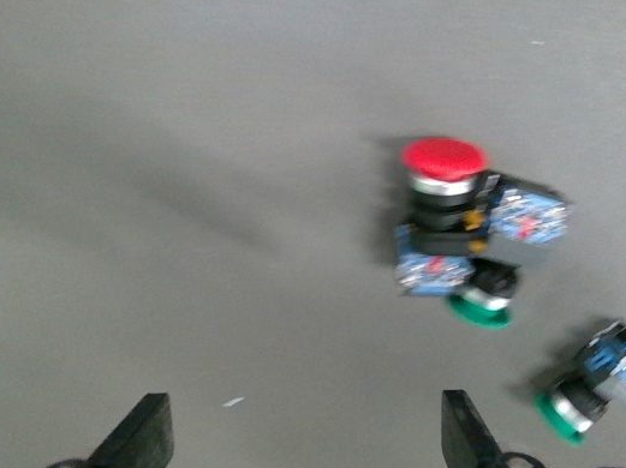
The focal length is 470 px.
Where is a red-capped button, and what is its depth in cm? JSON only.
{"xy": [449, 160], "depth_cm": 21.3}
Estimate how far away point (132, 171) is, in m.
0.25
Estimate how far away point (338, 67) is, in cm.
22.1
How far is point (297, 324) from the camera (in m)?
0.29
